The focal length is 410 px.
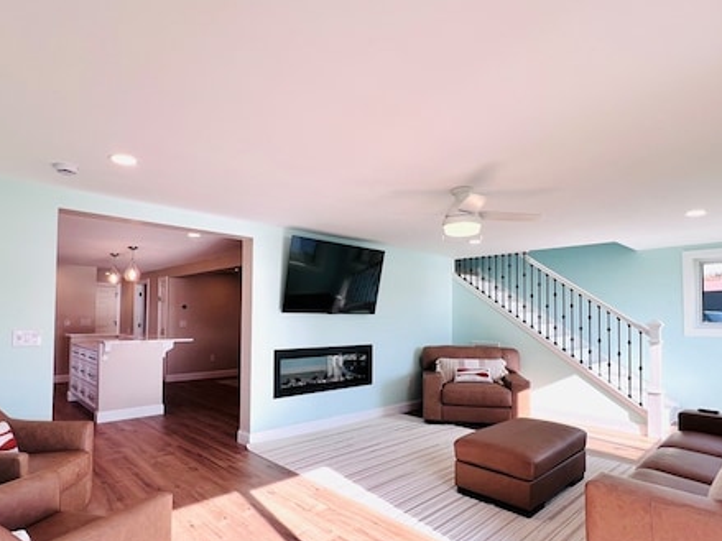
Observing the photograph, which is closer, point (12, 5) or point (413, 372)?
point (12, 5)

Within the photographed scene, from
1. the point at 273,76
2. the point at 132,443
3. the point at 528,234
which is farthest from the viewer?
the point at 528,234

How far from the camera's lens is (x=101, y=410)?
196 inches

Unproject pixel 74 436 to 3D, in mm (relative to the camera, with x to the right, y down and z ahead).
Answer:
(-1811, 1057, 2445)

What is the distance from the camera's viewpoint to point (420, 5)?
136cm

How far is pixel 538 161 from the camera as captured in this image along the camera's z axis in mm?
2705

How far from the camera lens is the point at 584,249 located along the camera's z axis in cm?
680

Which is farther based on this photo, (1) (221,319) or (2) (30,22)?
(1) (221,319)

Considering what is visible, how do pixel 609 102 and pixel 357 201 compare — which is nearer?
pixel 609 102

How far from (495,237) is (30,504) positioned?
4.87 m

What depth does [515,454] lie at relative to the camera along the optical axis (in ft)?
9.23

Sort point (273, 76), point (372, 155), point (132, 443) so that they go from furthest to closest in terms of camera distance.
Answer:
point (132, 443)
point (372, 155)
point (273, 76)

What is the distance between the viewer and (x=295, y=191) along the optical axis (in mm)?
3282

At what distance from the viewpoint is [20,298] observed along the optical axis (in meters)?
2.90

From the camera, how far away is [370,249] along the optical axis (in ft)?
17.4

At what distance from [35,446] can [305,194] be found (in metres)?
2.52

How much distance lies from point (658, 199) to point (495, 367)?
8.91 ft

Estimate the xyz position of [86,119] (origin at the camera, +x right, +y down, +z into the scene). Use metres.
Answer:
(-1.37, -0.74, 2.06)

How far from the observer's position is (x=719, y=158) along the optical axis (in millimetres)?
2710

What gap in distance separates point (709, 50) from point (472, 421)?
4.39 m

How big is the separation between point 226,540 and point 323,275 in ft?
9.59

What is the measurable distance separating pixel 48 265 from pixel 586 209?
452 centimetres

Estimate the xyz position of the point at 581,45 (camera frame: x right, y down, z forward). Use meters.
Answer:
(0.78, -0.79, 1.58)
